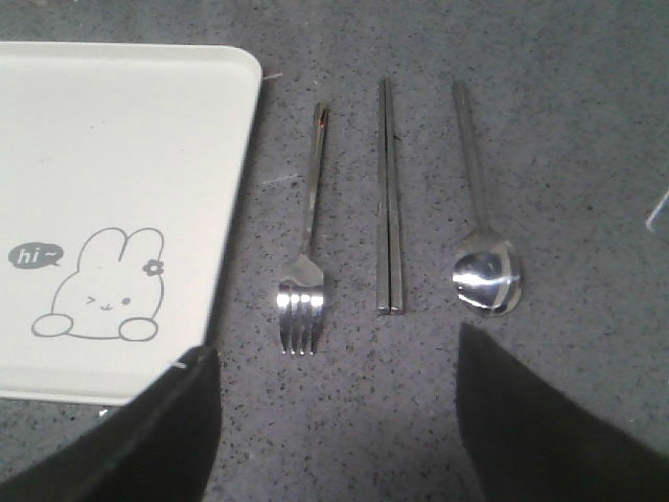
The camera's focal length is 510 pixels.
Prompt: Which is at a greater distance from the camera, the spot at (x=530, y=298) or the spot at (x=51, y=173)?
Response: the spot at (x=51, y=173)

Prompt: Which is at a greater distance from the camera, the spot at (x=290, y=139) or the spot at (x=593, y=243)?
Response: the spot at (x=290, y=139)

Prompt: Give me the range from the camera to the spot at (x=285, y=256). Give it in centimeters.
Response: 29.6 cm

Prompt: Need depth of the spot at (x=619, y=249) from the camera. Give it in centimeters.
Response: 29.0 cm

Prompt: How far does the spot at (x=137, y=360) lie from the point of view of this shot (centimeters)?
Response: 26.3 cm

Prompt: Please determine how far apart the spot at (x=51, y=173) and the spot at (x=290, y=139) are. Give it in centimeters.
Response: 15.5 cm

